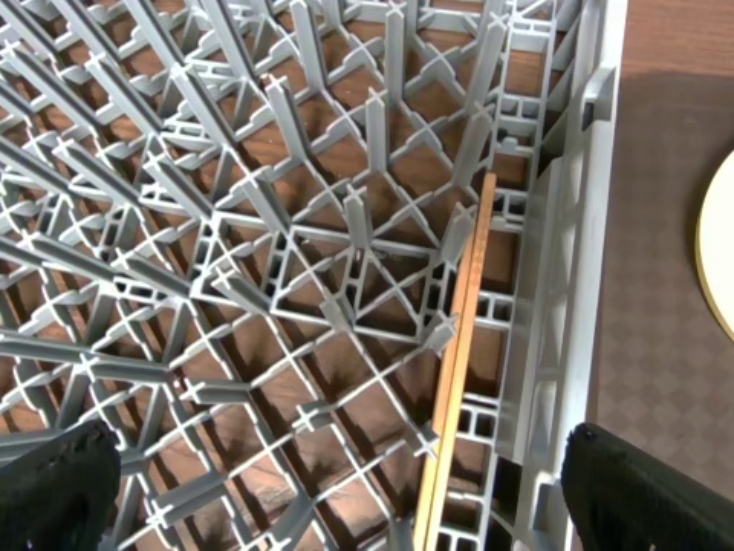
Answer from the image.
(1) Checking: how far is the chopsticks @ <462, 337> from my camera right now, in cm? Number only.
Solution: 28.4
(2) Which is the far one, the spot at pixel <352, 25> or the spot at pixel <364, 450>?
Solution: spot at pixel <352, 25>
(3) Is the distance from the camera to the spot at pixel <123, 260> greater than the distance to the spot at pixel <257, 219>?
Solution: nope
